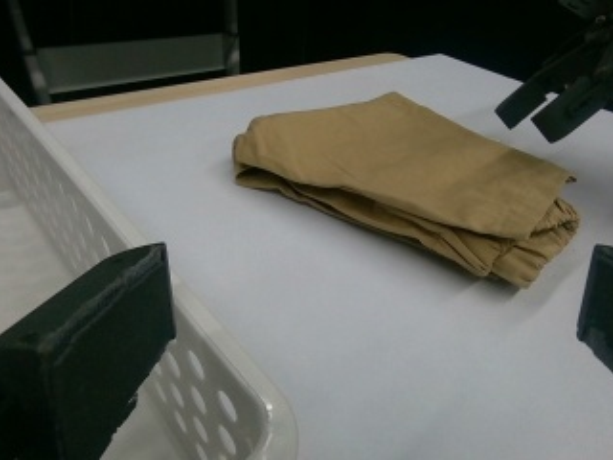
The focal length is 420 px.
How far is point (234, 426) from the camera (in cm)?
10.7
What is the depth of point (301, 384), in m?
0.189
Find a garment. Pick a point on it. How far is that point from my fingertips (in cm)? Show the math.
Where the fingertips would meet: pixel (374, 257), depth ≈ 11.4 cm
Garment: pixel (412, 181), depth ≈ 29.2 cm
Forward = object depth - fingertip depth = 29.2 - 11.4 = 17.8 cm
Right of the fingertips ≈ 4.2 cm
Down from the fingertips ≈ -4.2 cm
Total distance = √(forward² + right² + down²) = √(17.8² + 4.2² + (-4.2)²) = 18.8 cm
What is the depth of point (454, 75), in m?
0.590
